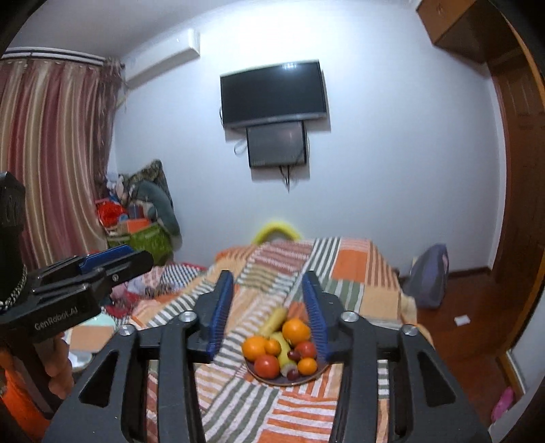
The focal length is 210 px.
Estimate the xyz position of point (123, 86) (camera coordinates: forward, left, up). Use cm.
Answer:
(150.2, 154.9, 151.8)

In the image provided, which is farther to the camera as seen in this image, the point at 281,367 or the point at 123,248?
the point at 281,367

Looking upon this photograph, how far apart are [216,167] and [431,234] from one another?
1.749 metres

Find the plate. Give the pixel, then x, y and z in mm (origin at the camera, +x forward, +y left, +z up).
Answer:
(293, 381), at (313, -50, -289)

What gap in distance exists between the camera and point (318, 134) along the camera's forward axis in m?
1.296

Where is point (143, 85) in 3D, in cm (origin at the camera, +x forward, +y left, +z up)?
(146.1, 120.0, 137.5)

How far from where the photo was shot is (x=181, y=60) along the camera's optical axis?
128.7 cm

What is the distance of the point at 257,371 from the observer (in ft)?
1.075

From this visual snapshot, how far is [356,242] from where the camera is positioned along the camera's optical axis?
804 millimetres

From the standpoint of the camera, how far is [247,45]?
3.897 ft

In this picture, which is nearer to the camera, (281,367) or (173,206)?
(281,367)

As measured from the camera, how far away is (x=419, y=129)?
3.560 ft

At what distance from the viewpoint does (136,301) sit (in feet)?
2.816

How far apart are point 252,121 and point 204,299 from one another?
1.417 metres

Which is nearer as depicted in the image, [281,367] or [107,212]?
[281,367]

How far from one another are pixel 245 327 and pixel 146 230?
137.5 cm

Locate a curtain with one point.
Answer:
(51,153)

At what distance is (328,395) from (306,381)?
5.2 centimetres

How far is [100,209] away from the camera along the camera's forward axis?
4.712 feet
